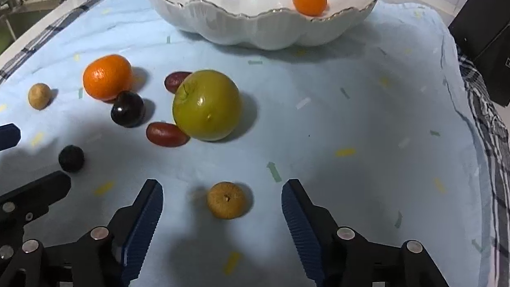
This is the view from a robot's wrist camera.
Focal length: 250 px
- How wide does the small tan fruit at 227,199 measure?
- 2.3 centimetres
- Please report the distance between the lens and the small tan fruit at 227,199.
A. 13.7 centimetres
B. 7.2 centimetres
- A.
